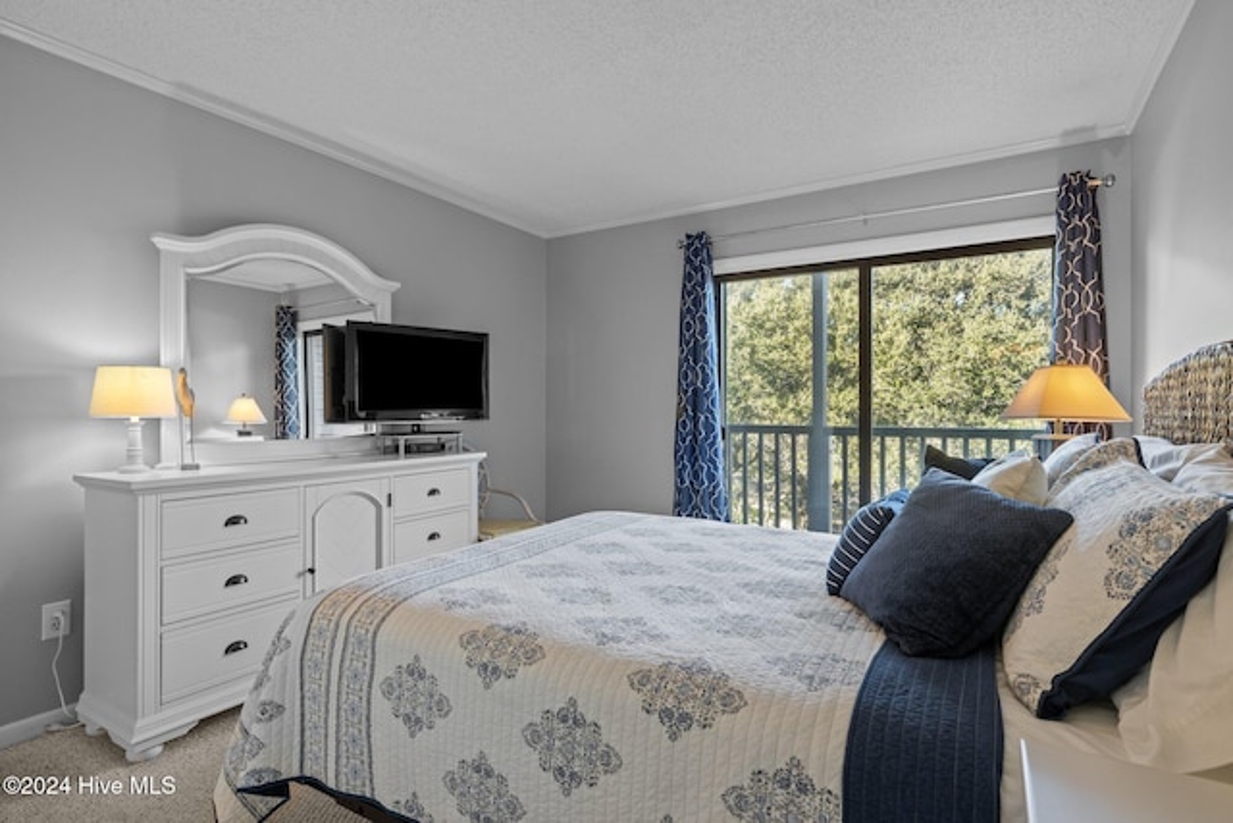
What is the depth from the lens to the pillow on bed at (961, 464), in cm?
197.9
